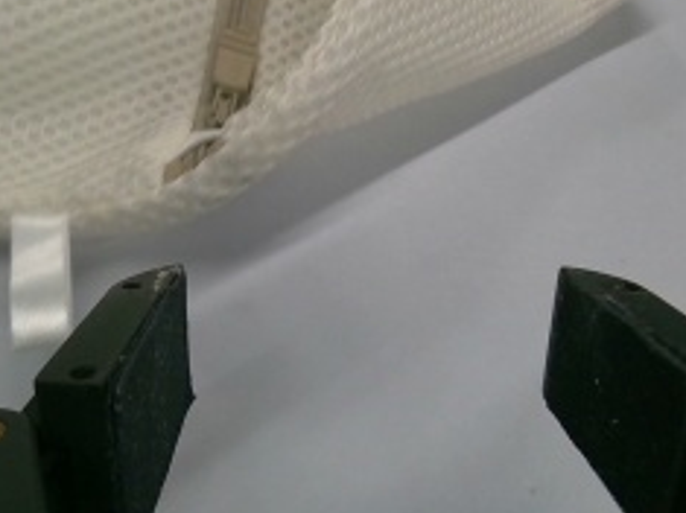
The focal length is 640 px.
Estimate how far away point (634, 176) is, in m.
0.201
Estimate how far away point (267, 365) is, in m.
0.150
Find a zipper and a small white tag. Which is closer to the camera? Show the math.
Zipper: pixel (229, 65), depth ≈ 17.4 cm
Small white tag: pixel (39, 275), depth ≈ 14.2 cm
Compare the depths: 14.2 < 17.4
Closer: small white tag
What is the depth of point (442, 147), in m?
0.187
